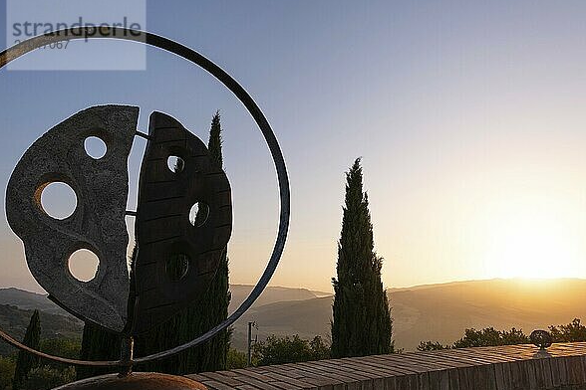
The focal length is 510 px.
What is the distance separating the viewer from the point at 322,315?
99.9 feet

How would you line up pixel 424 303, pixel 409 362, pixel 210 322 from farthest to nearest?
pixel 424 303, pixel 210 322, pixel 409 362

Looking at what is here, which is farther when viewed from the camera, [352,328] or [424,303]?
[424,303]

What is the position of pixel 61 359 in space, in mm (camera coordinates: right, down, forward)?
(-1266, 901, 2806)

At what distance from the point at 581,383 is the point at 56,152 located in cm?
566

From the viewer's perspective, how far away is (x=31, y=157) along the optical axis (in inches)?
110

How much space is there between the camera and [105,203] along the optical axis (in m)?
2.91

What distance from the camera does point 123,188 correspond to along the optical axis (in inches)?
116

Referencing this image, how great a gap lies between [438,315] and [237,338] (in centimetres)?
1428

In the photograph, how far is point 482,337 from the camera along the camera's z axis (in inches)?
376

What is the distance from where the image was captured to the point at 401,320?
27.0m

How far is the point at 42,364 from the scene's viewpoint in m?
8.70

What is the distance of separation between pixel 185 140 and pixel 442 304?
2915 cm

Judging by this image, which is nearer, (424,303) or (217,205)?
(217,205)

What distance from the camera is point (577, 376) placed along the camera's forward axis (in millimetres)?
5519

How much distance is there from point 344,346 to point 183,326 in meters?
3.30

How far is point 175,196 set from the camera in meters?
2.98

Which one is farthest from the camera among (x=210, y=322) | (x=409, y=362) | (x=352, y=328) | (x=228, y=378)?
(x=352, y=328)

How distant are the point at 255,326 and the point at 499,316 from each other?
808 inches

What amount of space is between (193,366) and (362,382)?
3.73 metres

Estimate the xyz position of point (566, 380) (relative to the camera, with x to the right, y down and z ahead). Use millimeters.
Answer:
(2911, 1978, 5442)

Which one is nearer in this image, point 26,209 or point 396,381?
point 26,209

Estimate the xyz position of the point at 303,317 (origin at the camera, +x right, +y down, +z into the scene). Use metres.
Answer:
(0.63, 7.40, 30.83)
